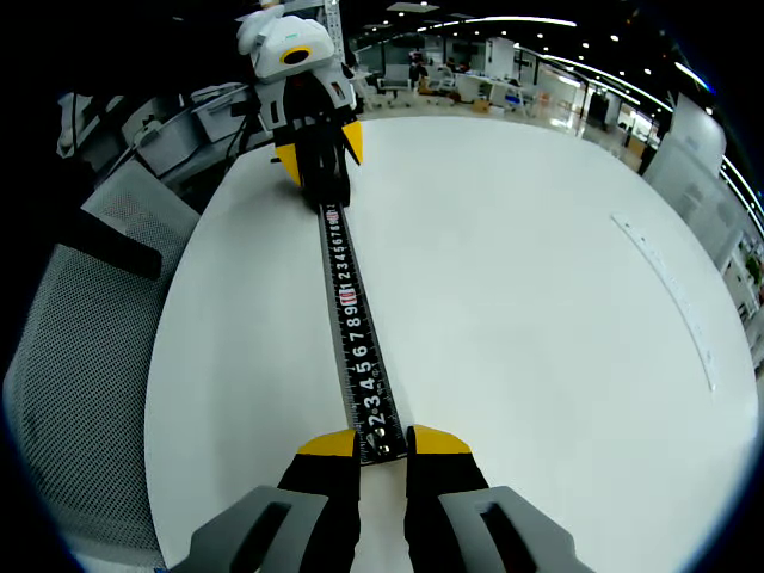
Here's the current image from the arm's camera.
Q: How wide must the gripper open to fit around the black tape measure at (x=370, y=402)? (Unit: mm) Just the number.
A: 25
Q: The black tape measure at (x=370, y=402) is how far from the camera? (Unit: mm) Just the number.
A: 126
